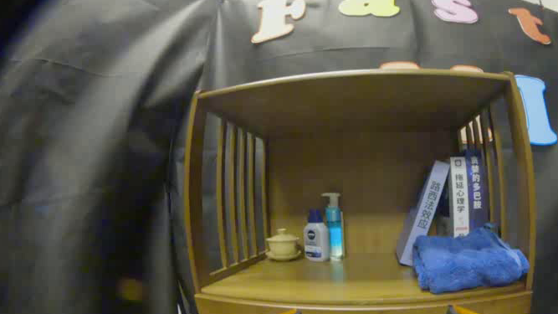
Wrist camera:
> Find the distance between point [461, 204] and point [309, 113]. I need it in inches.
15.1 in
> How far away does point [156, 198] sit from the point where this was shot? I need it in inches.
32.5 in
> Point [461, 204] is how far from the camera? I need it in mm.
440 mm
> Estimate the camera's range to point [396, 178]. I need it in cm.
65.1 cm
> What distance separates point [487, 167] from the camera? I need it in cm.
41.7 cm
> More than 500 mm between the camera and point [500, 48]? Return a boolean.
true
